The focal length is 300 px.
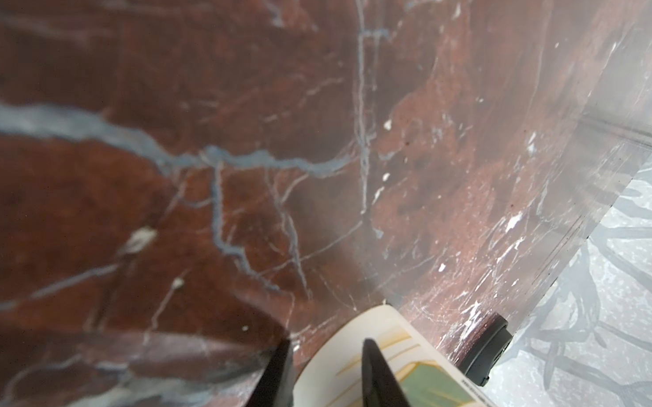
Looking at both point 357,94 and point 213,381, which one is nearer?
point 357,94

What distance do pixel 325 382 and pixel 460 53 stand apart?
0.350ft

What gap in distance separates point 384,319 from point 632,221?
2.633ft

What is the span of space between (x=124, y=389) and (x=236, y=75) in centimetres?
6.7

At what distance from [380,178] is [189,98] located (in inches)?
2.13

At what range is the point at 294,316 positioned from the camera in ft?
0.303

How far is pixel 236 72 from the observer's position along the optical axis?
0.046 m

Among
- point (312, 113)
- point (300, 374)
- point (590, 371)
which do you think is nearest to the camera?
point (312, 113)

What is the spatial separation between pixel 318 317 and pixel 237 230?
0.168ft

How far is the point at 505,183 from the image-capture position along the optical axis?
0.489 ft

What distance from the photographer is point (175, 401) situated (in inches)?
3.08

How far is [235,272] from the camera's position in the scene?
6.8cm

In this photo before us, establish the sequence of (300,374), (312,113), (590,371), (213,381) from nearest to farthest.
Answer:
(312,113) < (213,381) < (300,374) < (590,371)

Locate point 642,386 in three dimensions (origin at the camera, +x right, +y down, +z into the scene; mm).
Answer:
(588, 316, 569)

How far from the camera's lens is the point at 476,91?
92 millimetres

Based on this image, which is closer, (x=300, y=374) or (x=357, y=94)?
(x=357, y=94)

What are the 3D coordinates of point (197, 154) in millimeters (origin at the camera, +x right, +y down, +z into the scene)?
(-22, -8, 50)

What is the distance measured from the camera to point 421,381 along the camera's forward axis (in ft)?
0.325

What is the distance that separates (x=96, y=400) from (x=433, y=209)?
0.108 metres

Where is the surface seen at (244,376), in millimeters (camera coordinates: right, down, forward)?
(-24, 48, 92)

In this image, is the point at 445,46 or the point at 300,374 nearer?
the point at 445,46

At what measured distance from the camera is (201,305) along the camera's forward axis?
0.220 ft

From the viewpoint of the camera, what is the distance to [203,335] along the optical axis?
2.84 inches
